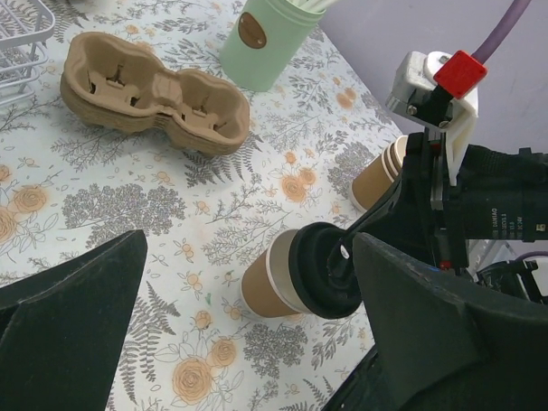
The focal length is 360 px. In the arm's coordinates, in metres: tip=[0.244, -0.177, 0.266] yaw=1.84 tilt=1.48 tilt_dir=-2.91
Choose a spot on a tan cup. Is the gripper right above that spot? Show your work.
Tan cup: at (269, 295)
Spot straight below the gripper: (128, 345)
Error right in the picture ≈ 0.109 m
Error up in the picture ≈ 0.043 m
Picture right, in the arm's axes = (cos(yaw), sin(yaw)) = (cos(1.84), sin(1.84)) = (-0.266, 0.964)
Picture up, in the arm's axes = (-sin(yaw), cos(yaw)) = (-0.964, -0.266)
Move = error right × picture right + error up × picture up = 0.109 × (-0.266, 0.964) + 0.043 × (-0.964, -0.266) = (-0.070, 0.094) m
Target = tip + move = (0.244, -0.177) + (-0.070, 0.094) = (0.174, -0.083) m
Length of the move = √((-0.070)² + 0.094²) = 0.117 m
Lined up (within 0.02 m)? 0.117 ≥ 0.02, so no
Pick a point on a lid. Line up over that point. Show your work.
Lid: at (334, 298)
Spot straight below the gripper: (128, 345)
Error right in the picture ≈ 0.139 m
Error up in the picture ≈ 0.029 m
Picture right, in the arm's axes = (cos(yaw), sin(yaw)) = (cos(1.84), sin(1.84)) = (-0.266, 0.964)
Picture up, in the arm's axes = (-sin(yaw), cos(yaw)) = (-0.964, -0.266)
Move = error right × picture right + error up × picture up = 0.139 × (-0.266, 0.964) + 0.029 × (-0.964, -0.266) = (-0.065, 0.126) m
Target = tip + move = (0.244, -0.177) + (-0.065, 0.126) = (0.179, -0.051) m
Length of the move = √((-0.065)² + 0.126²) = 0.142 m
Lined up before moving (within 0.02 m)? 0.142 ≥ 0.02, so no
